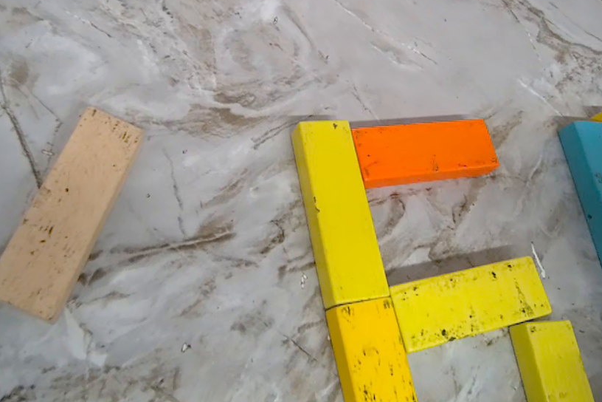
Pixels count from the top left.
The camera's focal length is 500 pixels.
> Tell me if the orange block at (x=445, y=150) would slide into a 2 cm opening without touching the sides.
no
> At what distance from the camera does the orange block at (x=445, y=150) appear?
about 28.1 cm
